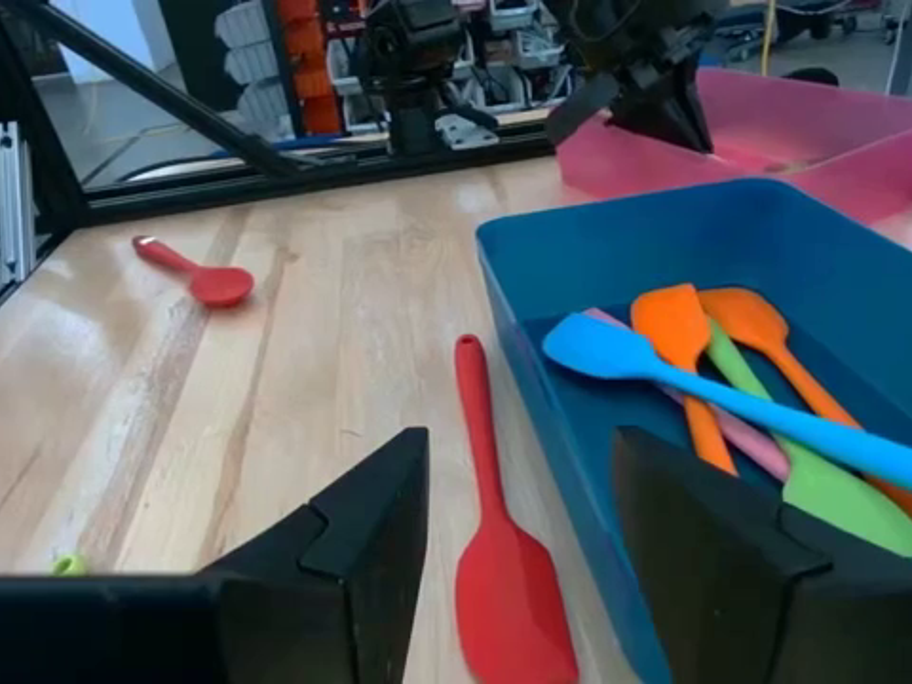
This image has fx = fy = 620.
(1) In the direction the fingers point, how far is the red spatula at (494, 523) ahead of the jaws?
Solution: ~12.1 cm
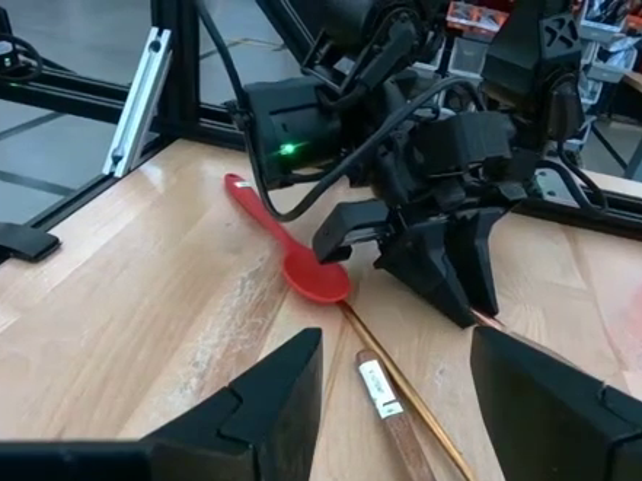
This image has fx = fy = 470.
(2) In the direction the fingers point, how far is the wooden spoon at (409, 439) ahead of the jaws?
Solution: ~10.4 cm
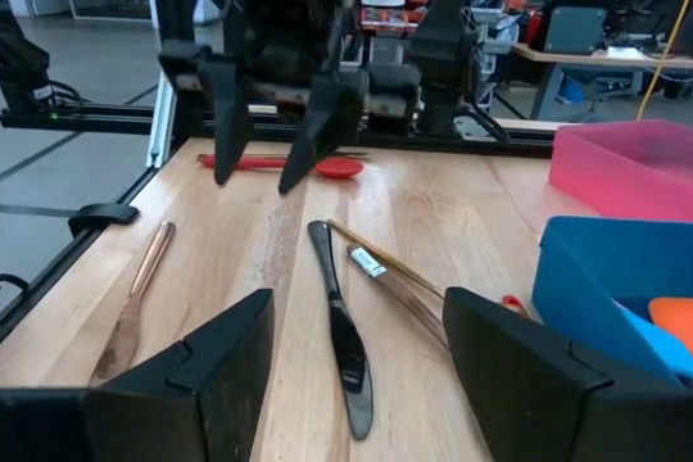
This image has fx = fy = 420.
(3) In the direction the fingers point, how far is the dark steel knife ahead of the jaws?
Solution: ~15.6 cm
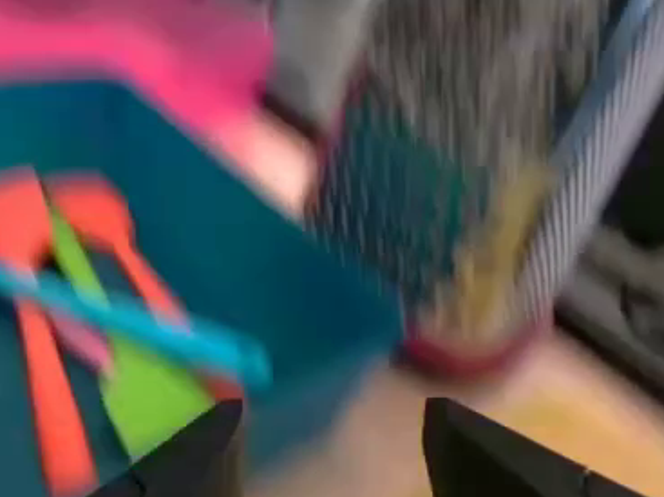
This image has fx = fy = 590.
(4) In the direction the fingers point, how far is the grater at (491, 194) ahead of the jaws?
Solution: ~15.4 cm
